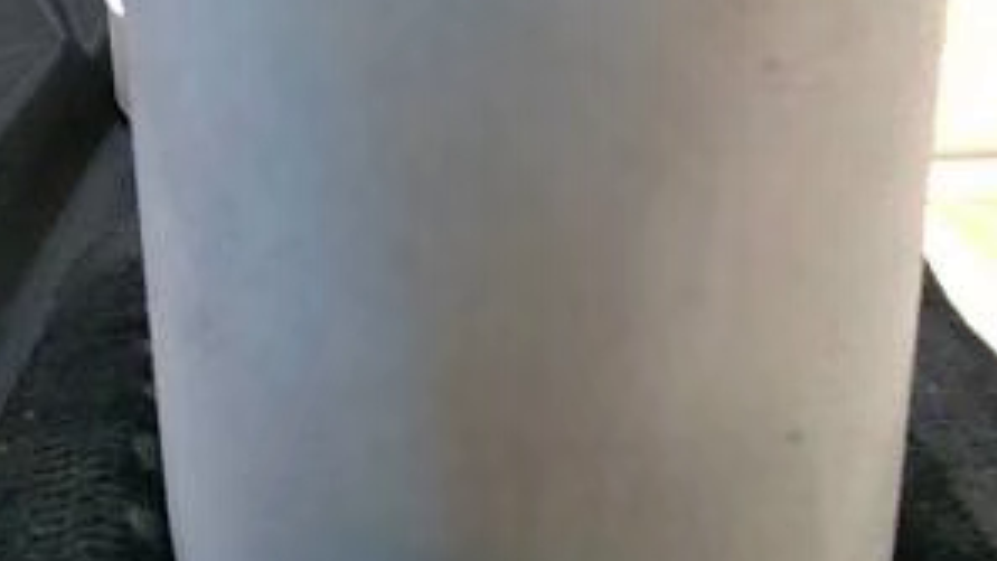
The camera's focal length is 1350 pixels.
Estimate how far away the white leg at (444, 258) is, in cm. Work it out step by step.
Actual size ≈ 3.2 cm
Opposite edges: (149, 258), (918, 258)
Size in pixels = 918 - 149 = 769 px
Depth = focal length × actual size / size in pixels = 1350 × 3.2 / 769 = 5.6 cm
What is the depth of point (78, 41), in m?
0.366
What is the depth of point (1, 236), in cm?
29.3
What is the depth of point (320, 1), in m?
0.053
